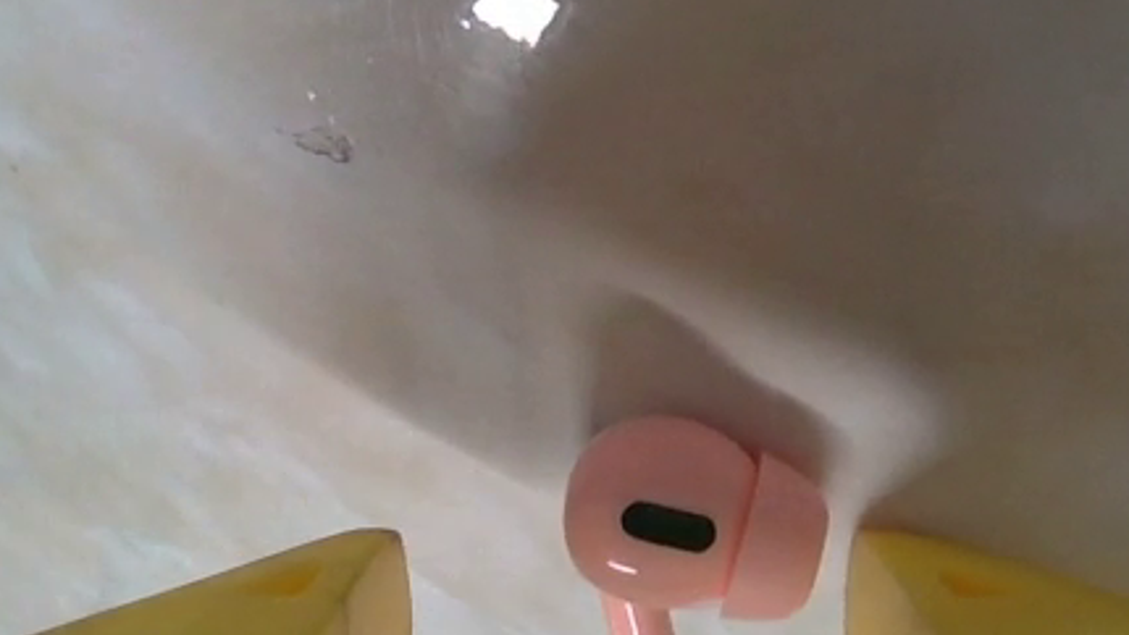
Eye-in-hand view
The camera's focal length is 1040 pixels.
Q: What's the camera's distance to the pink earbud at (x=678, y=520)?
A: 8.1 centimeters
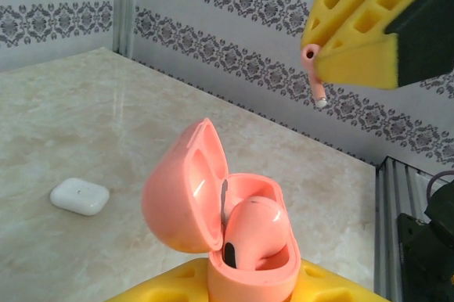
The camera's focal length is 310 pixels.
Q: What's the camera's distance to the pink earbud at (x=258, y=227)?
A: 7.1 centimeters
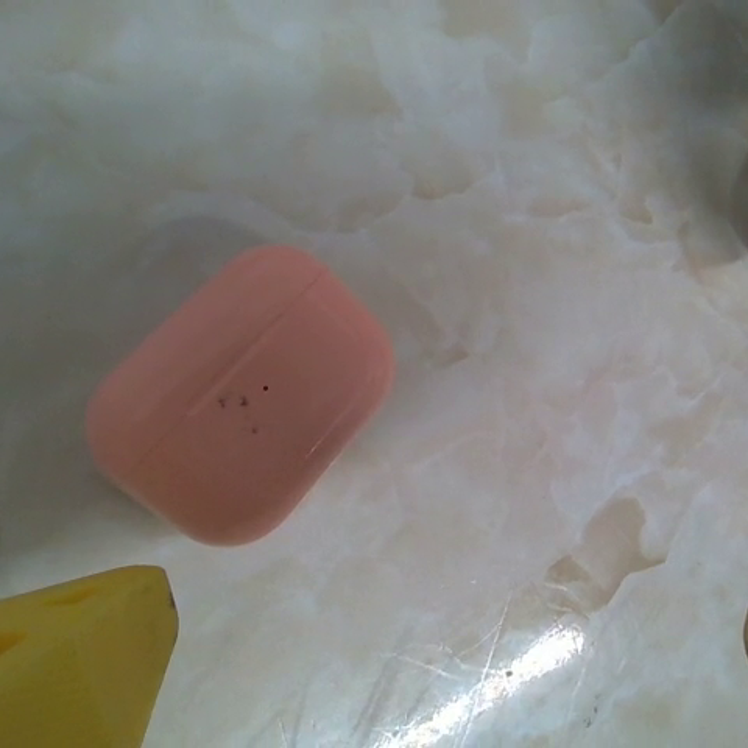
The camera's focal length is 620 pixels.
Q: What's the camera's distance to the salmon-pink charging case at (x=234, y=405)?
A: 11.7 centimeters
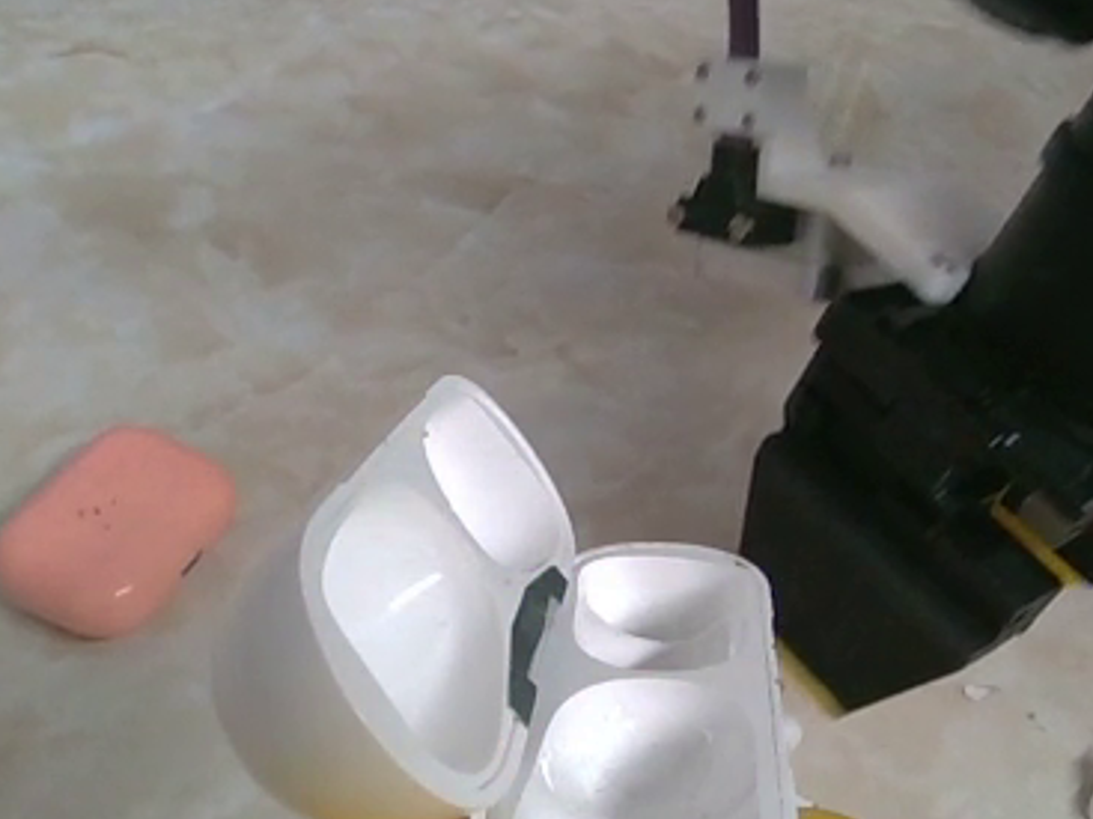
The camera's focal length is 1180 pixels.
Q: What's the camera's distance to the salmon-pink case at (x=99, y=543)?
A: 29.3 centimeters
